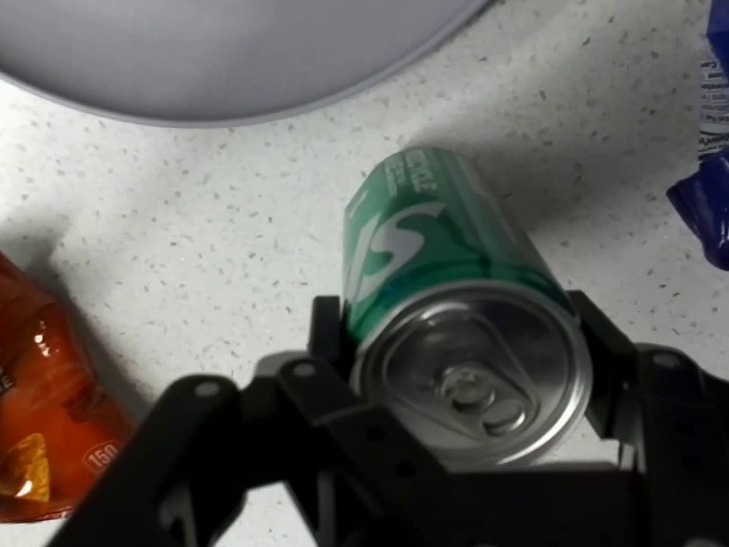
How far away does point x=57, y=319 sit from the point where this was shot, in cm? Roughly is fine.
25 cm
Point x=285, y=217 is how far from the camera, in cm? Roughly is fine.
24 cm
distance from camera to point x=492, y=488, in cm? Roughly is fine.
9 cm
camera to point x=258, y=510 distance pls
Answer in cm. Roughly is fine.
32 cm
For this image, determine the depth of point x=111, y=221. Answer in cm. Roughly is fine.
24 cm
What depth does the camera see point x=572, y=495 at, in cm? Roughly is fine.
9 cm
